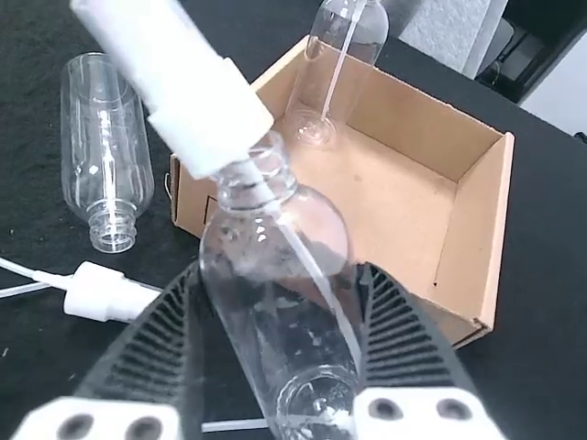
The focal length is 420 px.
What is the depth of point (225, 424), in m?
0.17
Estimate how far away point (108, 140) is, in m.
0.20
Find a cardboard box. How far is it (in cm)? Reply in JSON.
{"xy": [415, 176], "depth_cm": 28.9}
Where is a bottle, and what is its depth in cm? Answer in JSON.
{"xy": [278, 265], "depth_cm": 10.2}
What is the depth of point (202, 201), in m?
0.20
